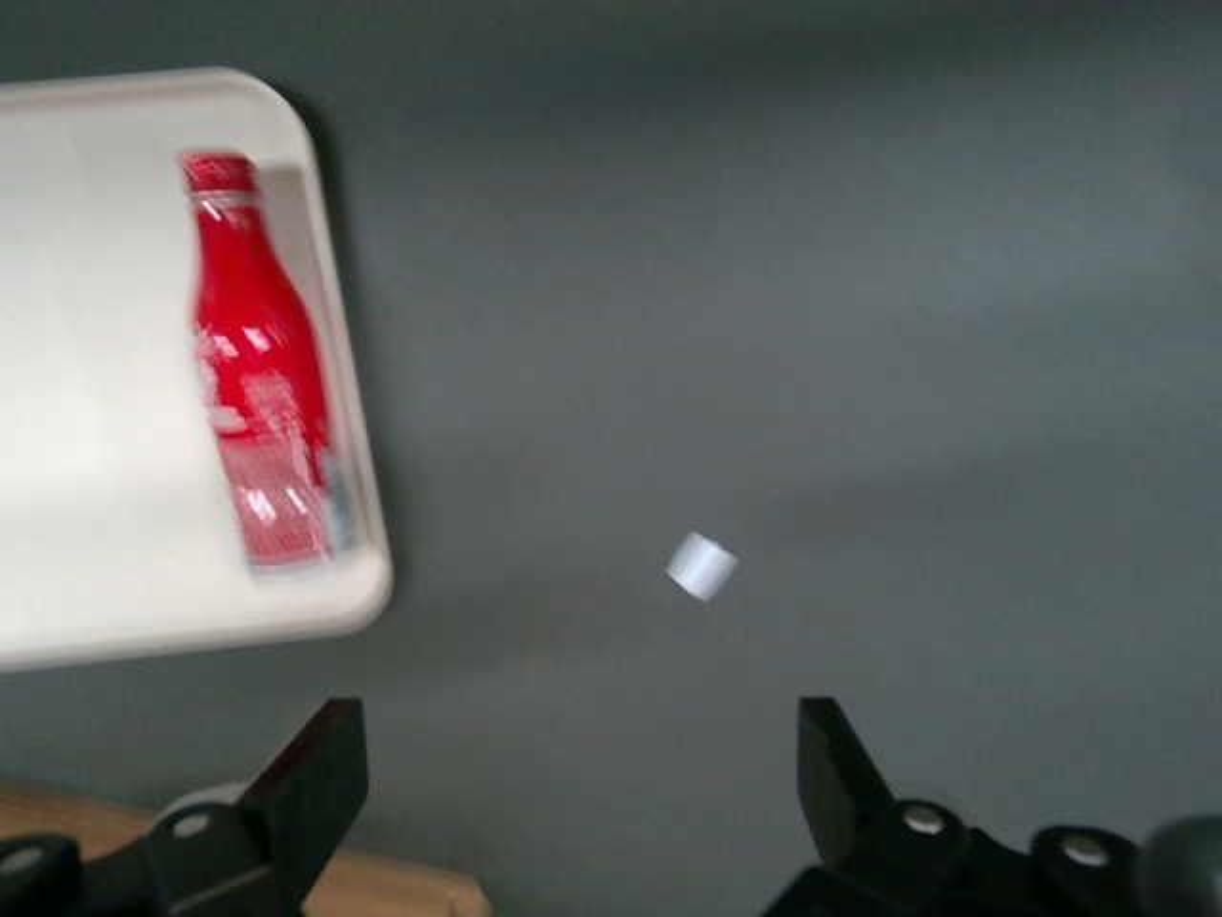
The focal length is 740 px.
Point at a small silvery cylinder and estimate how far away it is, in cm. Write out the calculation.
Pixel: (701, 566)
Edges: (676, 549), (724, 583)
Size in pixels = sqrt((724 - 676)**2 + (583 - 549)**2) = 59 px
Actual size ~ 3.3 cm
Depth = focal length * actual size / size in pixels = 740 * 3.3 / 59 = 41.4 cm
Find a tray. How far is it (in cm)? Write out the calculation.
Pixel: (96, 478)
Edges: (155, 75), (199, 648)
Size in pixels = sqrt((199 - 155)**2 + (648 - 75)**2) = 575 px
Actual size ~ 28.3 cm
Depth = focal length * actual size / size in pixels = 740 * 28.3 / 575 = 36.4 cm
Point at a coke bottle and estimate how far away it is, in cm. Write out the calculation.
Pixel: (260, 383)
Edges: (217, 154), (299, 563)
Size in pixels = sqrt((299 - 217)**2 + (563 - 154)**2) = 417 px
Actual size ~ 18.3 cm
Depth = focal length * actual size / size in pixels = 740 * 18.3 / 417 = 32.5 cm
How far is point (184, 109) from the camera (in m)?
0.335
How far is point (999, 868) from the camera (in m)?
0.093
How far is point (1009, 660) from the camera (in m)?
0.422
